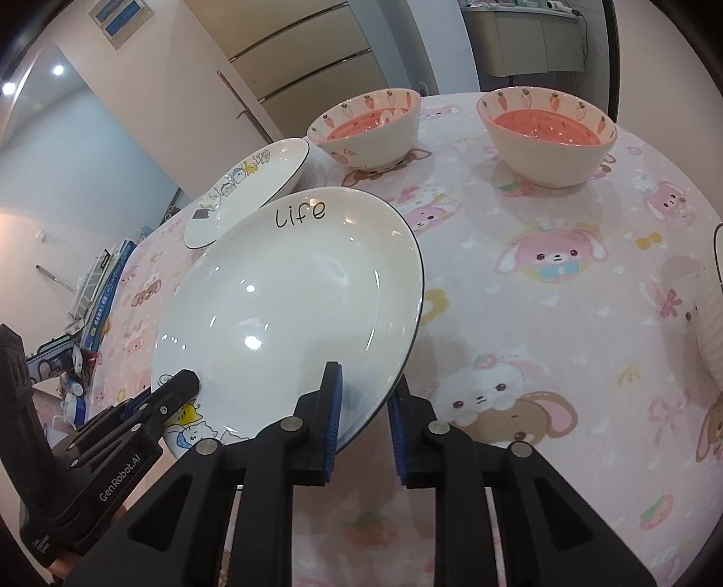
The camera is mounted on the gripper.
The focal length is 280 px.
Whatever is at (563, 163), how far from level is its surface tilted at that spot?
70 degrees

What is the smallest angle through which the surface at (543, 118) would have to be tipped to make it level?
61 degrees

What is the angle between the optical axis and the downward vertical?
38 degrees

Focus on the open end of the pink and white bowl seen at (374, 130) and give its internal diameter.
11.5 centimetres

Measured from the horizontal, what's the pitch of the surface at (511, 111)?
65 degrees

